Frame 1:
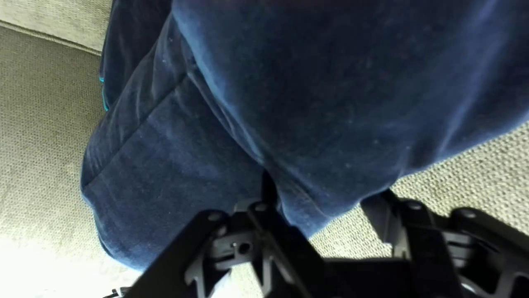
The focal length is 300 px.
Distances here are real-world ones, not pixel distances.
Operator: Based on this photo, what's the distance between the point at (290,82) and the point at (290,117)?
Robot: ~15 millimeters
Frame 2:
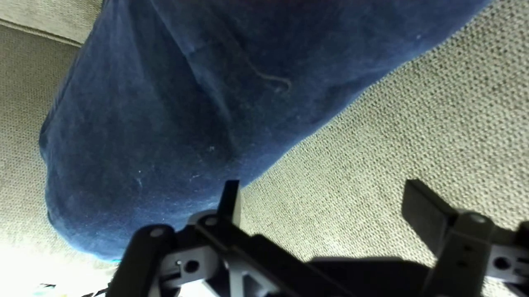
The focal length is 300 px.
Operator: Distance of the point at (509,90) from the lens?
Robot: 171 millimeters.
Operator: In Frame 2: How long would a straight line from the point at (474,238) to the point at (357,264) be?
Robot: Looks like 40 millimeters.
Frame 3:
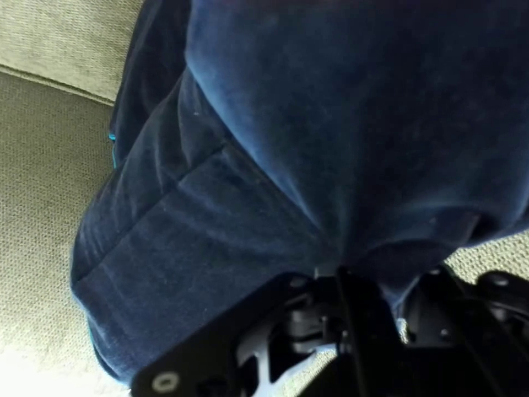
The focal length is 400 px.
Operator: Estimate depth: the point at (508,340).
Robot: Looks like 84 millimeters.
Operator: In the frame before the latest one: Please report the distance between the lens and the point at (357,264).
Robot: Roughly 94 millimeters.
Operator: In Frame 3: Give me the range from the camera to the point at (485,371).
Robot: About 75 millimeters from the camera.
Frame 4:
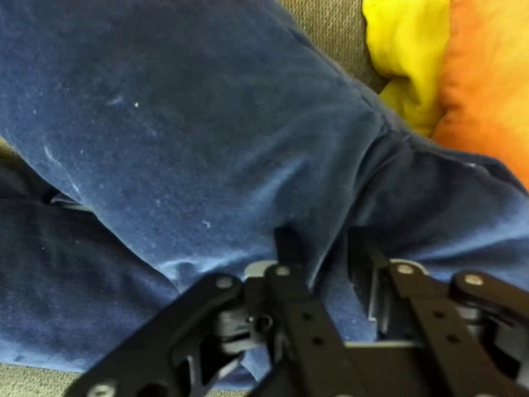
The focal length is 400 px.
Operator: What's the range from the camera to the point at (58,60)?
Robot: That's 159 millimeters.
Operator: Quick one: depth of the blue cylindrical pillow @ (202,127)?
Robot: 160 millimeters, roughly.
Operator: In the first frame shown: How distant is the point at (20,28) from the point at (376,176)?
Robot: roughly 498 millimeters
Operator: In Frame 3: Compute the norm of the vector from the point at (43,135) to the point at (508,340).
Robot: Straight line: 476 millimeters.
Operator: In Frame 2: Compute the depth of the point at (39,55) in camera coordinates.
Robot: The point at (39,55) sits about 424 millimeters away.
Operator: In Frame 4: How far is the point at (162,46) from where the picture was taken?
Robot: Somewhere near 161 millimeters.
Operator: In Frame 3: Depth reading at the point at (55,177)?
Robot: Close to 440 millimeters.
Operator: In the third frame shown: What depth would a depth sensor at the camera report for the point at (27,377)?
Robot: The camera is 419 millimeters from the point at (27,377).
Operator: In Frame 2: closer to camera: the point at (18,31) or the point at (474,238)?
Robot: The point at (474,238) is closer to the camera.
